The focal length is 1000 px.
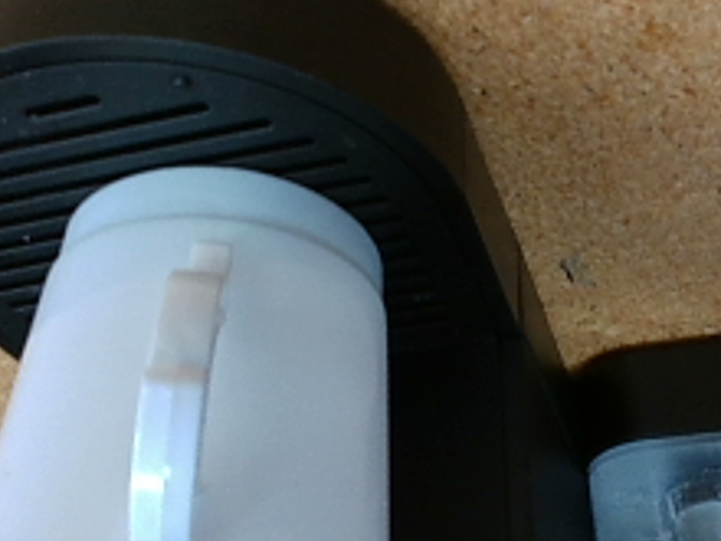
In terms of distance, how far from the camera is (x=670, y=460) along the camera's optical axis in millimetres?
275

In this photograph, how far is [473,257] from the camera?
20.5 centimetres

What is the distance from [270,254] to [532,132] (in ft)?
0.239

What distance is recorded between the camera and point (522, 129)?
21.7 centimetres

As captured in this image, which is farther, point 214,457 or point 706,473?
point 706,473

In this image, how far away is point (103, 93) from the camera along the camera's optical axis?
171mm

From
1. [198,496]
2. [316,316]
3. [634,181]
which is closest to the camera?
[198,496]

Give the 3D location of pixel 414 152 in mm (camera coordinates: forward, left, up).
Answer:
(179, -10, 21)

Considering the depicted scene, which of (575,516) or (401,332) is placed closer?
(401,332)

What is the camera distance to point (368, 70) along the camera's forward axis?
17.4cm

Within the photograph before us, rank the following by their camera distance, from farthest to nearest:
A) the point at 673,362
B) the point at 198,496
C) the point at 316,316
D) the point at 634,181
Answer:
1. the point at 673,362
2. the point at 634,181
3. the point at 316,316
4. the point at 198,496

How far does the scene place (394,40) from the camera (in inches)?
7.22

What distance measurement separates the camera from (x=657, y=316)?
0.914 ft

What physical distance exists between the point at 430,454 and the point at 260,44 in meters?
0.104

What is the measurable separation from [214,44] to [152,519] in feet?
0.247

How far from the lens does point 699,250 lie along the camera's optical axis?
0.252 metres

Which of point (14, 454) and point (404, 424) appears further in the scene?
point (404, 424)

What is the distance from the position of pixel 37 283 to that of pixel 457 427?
0.097 m

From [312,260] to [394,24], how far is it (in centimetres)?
4.7

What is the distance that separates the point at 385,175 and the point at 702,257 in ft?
0.360

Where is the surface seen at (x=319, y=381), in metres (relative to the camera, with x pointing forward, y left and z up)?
(0.168, 0.007, -0.019)

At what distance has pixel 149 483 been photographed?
0.124 metres

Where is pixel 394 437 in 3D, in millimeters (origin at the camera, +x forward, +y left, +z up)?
(230, -8, -38)
